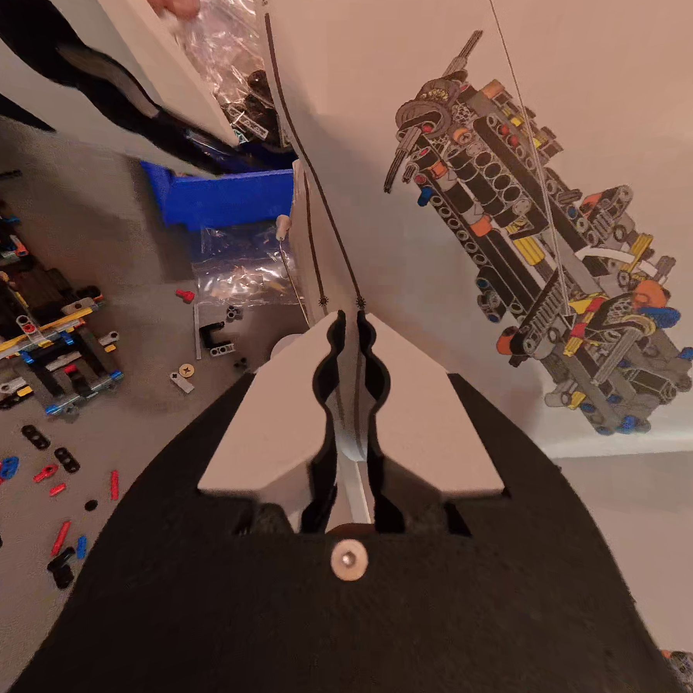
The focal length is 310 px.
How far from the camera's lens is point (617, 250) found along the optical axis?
10.6 centimetres

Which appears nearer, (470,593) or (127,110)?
(470,593)

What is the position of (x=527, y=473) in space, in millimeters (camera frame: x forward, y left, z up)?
(66, -39, -27)

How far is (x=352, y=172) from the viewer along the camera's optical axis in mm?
129

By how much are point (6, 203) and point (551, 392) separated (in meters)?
0.434

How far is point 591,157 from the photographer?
0.105m

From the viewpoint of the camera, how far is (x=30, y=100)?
0.392 feet

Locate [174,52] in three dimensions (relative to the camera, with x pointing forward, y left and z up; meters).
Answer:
(0.110, 0.060, 0.103)

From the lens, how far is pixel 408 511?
2.89 inches

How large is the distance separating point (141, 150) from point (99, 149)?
10.68 inches

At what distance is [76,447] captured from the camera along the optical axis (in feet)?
0.885

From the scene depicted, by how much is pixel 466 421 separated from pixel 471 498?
0.021 metres

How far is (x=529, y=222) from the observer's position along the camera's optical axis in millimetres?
109

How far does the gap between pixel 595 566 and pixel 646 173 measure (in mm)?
123

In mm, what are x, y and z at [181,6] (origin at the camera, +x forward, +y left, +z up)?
(129, 68, 140)

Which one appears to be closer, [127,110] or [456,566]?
[456,566]

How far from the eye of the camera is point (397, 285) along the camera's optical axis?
133 millimetres

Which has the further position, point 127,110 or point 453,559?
point 127,110

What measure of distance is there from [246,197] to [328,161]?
0.611ft

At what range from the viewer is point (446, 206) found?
118 millimetres
